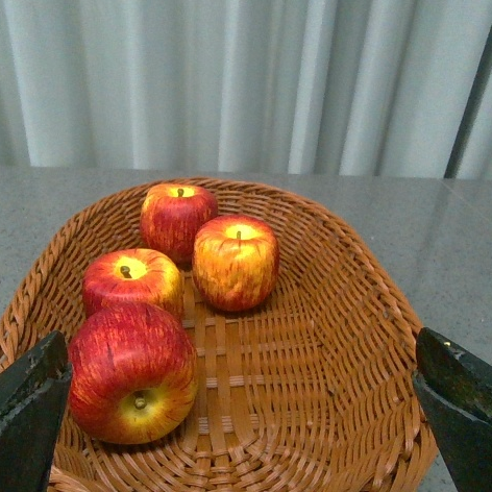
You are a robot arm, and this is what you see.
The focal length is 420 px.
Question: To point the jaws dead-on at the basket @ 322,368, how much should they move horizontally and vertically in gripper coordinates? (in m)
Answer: 0.076 m to the right and 0.139 m down

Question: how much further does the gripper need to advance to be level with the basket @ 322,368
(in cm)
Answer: 12.2 cm

